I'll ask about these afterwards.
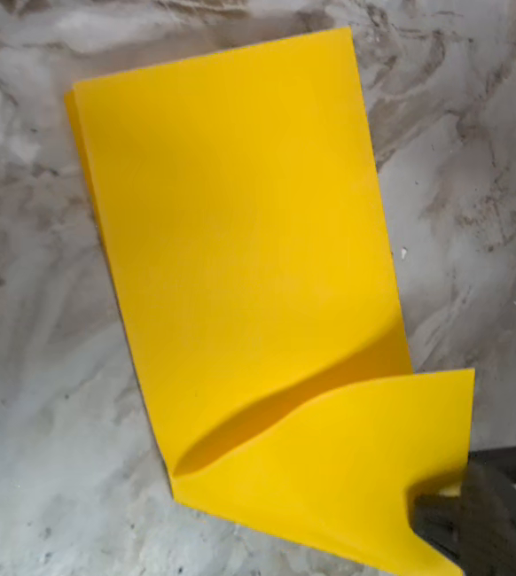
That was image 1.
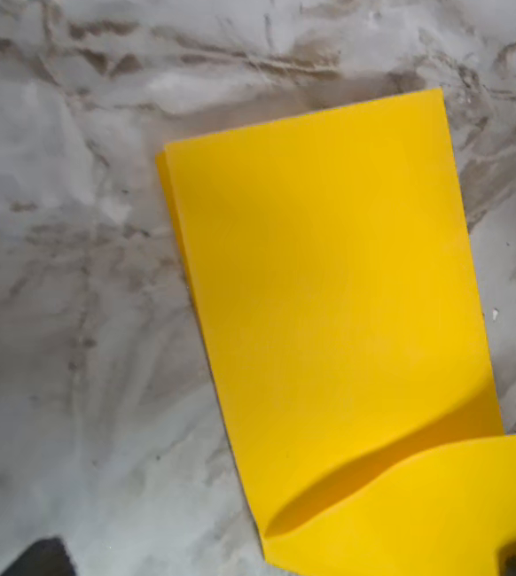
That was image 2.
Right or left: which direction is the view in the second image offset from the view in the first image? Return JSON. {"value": "left"}
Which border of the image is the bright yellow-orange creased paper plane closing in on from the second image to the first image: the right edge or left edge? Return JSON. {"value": "left edge"}
